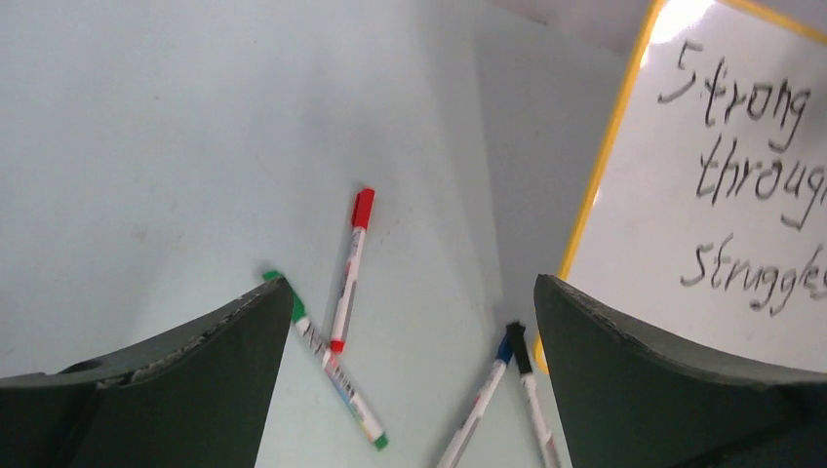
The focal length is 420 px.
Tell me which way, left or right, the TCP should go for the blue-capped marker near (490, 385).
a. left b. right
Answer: b
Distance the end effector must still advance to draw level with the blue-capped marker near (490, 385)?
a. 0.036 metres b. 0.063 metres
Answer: a
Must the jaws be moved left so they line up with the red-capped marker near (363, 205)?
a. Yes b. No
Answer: a
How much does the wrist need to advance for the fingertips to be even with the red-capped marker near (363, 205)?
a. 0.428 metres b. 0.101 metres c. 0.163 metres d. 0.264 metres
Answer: c
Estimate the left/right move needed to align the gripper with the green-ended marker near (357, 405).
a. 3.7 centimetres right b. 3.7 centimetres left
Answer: b
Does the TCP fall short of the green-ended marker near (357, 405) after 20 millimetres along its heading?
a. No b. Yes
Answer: a
